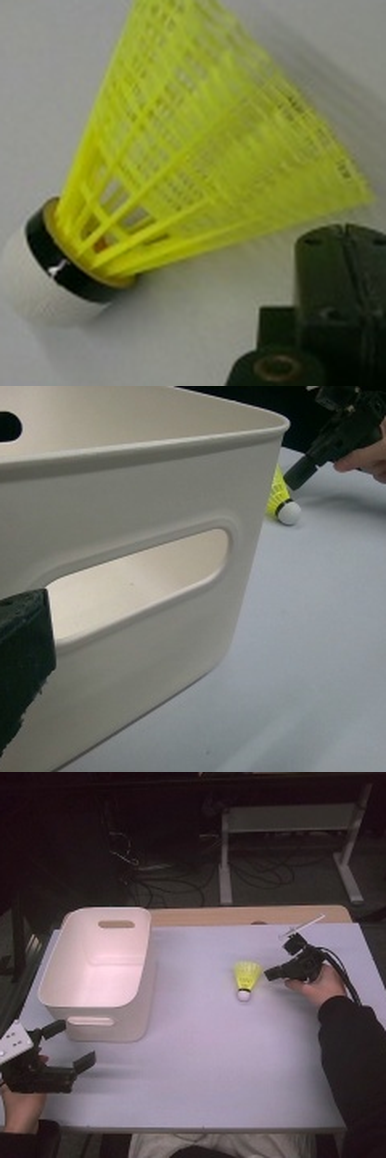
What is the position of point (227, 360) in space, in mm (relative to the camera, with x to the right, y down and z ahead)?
(8, 36, 126)

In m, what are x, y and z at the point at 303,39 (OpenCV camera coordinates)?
(0.030, -0.042, 0.159)

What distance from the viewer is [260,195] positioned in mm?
117

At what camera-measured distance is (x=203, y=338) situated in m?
0.131

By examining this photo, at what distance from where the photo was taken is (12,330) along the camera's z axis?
0.493 ft

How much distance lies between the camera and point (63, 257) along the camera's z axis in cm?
13.7

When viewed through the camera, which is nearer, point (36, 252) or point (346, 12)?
point (36, 252)

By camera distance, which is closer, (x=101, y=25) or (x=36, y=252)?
(x=36, y=252)

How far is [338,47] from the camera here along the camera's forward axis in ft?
0.506

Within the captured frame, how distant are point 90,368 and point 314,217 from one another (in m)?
0.062

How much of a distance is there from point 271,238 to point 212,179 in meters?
0.023

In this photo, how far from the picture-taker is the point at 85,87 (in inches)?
7.04

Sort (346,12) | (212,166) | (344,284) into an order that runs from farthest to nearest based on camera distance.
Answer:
(346,12) → (212,166) → (344,284)

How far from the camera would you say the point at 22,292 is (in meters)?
0.139

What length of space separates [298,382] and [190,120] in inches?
2.35

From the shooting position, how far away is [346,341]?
0.072 meters

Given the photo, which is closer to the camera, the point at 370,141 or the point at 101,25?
the point at 370,141

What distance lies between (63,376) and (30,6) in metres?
0.122

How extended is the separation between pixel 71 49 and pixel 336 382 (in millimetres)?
144

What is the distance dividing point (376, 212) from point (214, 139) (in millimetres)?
45

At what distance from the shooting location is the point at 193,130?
113 mm

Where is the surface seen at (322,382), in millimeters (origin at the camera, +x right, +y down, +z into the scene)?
(15, 22, 67)

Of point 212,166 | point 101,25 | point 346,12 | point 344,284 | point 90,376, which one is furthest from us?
point 101,25
